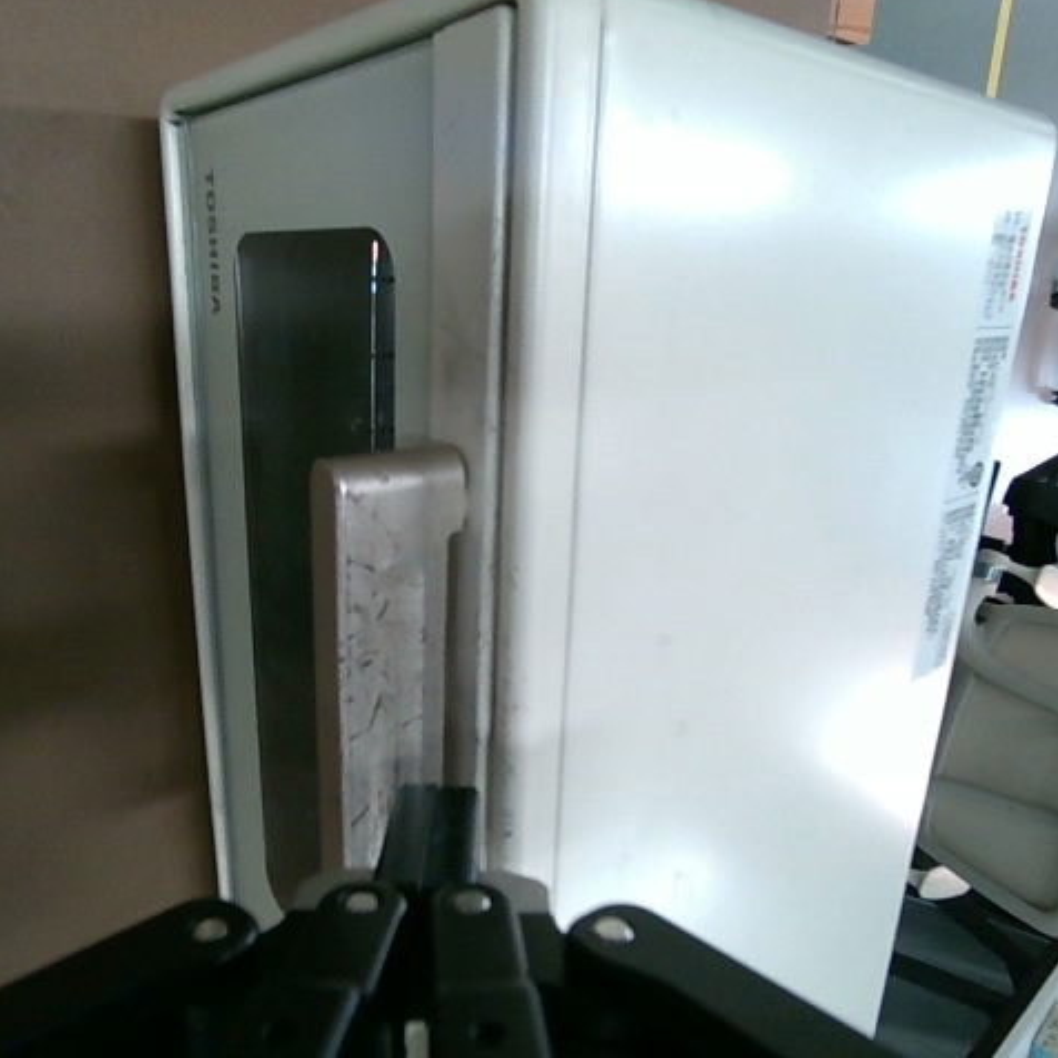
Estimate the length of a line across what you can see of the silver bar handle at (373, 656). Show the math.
Real span ~ 2.4 cm
Edge pixels: (316, 656), (443, 656)
Span in pixels = 443 - 316 = 127 px
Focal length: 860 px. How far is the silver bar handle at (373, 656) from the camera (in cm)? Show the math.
Depth = focal length * real span / span in pixels = 860 * 2.4 / 127 = 16.3 cm
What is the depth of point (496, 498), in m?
0.158
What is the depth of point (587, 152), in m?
0.141
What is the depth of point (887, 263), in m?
0.207
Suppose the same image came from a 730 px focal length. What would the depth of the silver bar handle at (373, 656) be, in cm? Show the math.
Depth = focal length * real span / span in pixels = 730 * 2.4 / 127 = 13.8 cm
